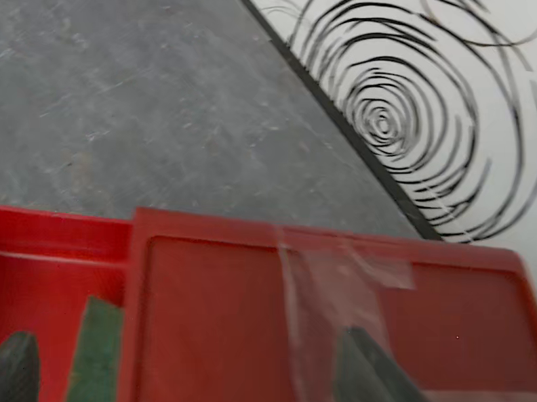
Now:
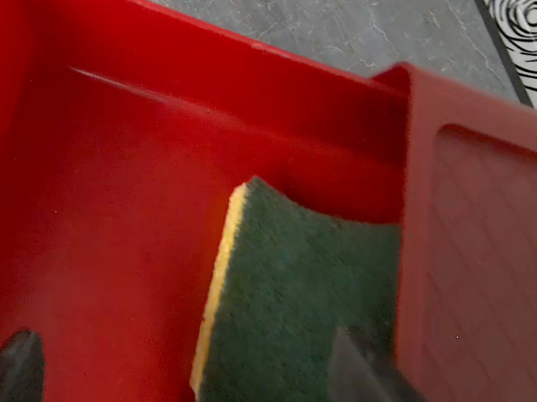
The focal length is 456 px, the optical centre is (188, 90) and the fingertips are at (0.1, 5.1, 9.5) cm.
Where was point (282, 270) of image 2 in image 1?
[108, 352]
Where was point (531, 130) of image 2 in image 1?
[206, 228]
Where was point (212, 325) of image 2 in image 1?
[66, 400]
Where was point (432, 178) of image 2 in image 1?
[144, 271]
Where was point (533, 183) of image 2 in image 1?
[213, 260]
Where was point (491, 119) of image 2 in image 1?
[180, 227]
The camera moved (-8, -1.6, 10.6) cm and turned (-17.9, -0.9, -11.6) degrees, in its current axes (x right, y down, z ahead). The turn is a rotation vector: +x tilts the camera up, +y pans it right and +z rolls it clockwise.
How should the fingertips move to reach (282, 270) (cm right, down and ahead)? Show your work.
Same point in image 1: (108, 352)
Lens distortion: small
Without the rotation = (108, 352) rotated by (17.9, 0.9, 11.6) degrees = (92, 170)
Disparity in x = 92 - 282 = -190 px
Pixels from centre = 92 - 188 = -96 px
Depth = (focal length * move right - pixels from centre * move ahead) / disparity = (456 * (-8) - (-96) * 10.6) / (-190) = (-3648 - (-1017.6)) / (-190) = -2630.4 / (-190) = 13.8 cm
Right of the camera: about 2.9 cm
Down from the camera: about 5.1 cm
From the fingertips = (right, down, depth) - fingertips = (2.9, 5.1, 13.8) - (0.1, 5.1, 9.5) = (2.8, 0.0, 4.3) cm
Is that point where the fingertips would close? no
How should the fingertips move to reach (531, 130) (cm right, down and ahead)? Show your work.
Same point in image 1: (206, 228)
Lens distortion: small
Without the rotation = (206, 228) rotated by (17.9, 0.9, 11.6) degrees = (199, 84)
Disparity in x = 199 - 531 = -332 px
Pixels from centre = 199 - 188 = 11 px
Depth = (focal length * move right - pixels from centre * move ahead) / disparity = (456 * (-8) - 11 * 10.6) / (-332) = (-3648 - 116.6) / (-332) = -3764.6 / (-332) = 11.3 cm
Right of the camera = (x - centre x) * depth / focal length = (531 - 188) * 11.3 / 456 = 8.5 cm
Down from the camera = (y - centre y) * depth / focal length = (130 - 90) * 11.3 / 456 = 1.0 cm
From the fingertips = (right, down, depth) - fingertips = (8.5, 1.0, 11.3) - (0.1, 5.1, 9.5) = (8.4, -4.1, 1.8) cm
Is that point where the fingertips would close? no
